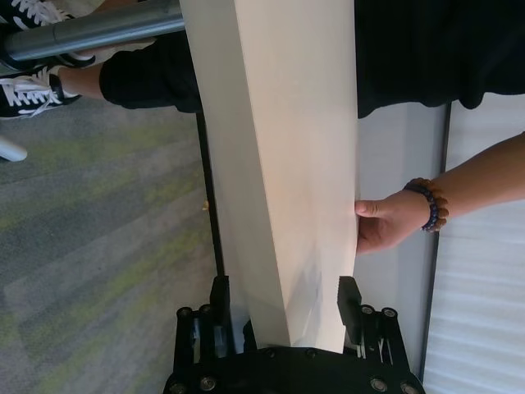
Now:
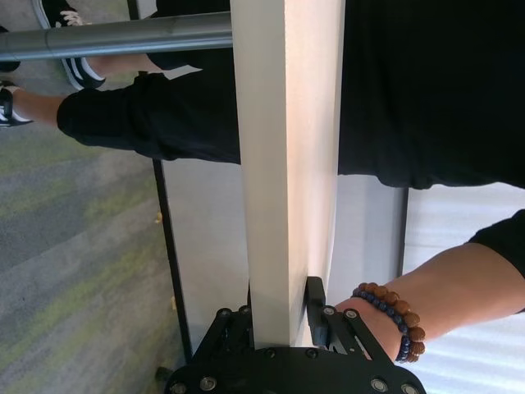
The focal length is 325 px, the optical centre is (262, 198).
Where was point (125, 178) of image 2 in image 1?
[177, 169]
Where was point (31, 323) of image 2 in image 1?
[104, 290]
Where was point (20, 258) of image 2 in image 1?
[97, 234]
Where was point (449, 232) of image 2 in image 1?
[485, 224]
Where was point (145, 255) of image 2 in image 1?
[193, 239]
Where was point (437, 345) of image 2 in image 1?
[470, 336]
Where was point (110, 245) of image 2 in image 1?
[165, 228]
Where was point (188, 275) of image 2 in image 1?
[230, 259]
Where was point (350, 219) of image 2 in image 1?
hidden
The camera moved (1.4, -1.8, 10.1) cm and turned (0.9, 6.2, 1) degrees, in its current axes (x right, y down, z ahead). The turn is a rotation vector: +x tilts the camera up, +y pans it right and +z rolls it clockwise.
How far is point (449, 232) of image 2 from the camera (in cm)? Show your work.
Same point in image 1: (485, 224)
Lens distortion: small
Without the rotation = (485, 224) rotated by (-0.9, -6.2, -1) degrees = (437, 224)
Shift in x = 437 − 449 = -12 px
Pixels from centre = 437 − 262 = 175 px
Depth = (focal length × move right − pixels from centre × move ahead) / shift = (325 × 1.4 − 175 × 10.1) / (-12) = (455 − 1767.5) / (-12) = -1312.5 / (-12) = 109.4 cm
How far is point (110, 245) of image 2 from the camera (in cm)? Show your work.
Same point in image 1: (165, 228)
Lens distortion: small
Without the rotation = (165, 228) rotated by (-0.9, -6.2, -1) degrees = (126, 237)
Shift in x = 126 − 110 = 16 px
Pixels from centre = 126 − 262 = -136 px
Depth = (focal length × move right − pixels from centre × move ahead) / shift = (325 × 1.4 − (-136) × 10.1) / 16 = (455 − (-1373.6)) / 16 = 1828.6 / 16 = 114.3 cm
